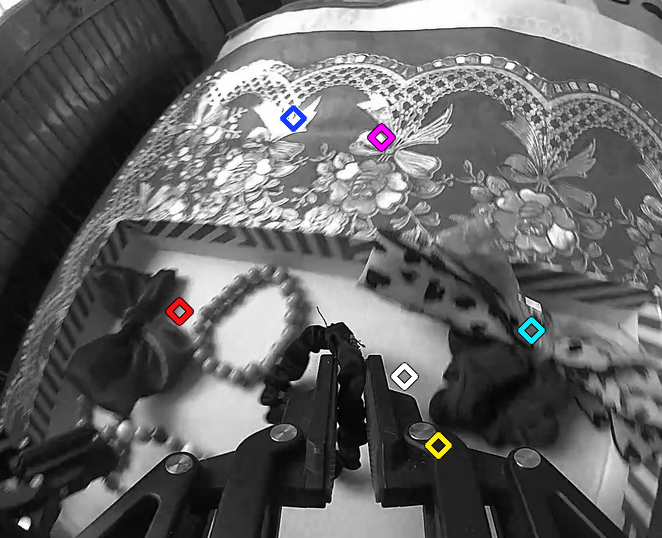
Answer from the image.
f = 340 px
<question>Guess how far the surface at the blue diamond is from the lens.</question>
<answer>26.4 centimeters.</answer>
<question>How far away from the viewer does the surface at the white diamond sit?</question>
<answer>14.4 centimeters.</answer>
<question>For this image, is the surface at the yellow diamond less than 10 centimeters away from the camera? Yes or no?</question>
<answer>Yes.</answer>
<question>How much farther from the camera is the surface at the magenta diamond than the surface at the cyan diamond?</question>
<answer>12.8 centimeters.</answer>
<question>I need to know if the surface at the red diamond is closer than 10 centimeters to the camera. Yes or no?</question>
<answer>No.</answer>
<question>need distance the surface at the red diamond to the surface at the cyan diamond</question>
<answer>19.2 centimeters.</answer>
